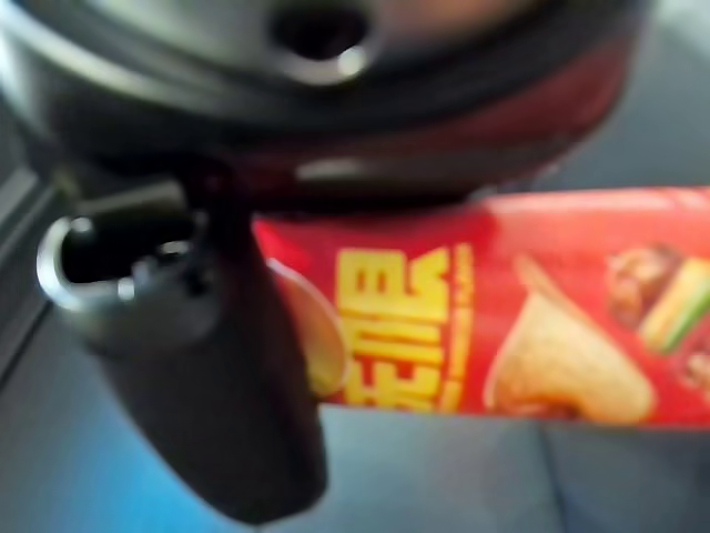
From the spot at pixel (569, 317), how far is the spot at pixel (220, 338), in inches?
Roughly 3.3 in in a straight line.

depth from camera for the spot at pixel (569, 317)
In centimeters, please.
I'd estimate 8.6 cm.

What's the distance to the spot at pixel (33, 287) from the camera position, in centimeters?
I'd estimate 29.1 cm.

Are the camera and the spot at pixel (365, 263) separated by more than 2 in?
yes

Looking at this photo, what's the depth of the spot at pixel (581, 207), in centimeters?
Looks like 8.6 cm.

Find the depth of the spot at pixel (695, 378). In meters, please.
Around 0.080 m.

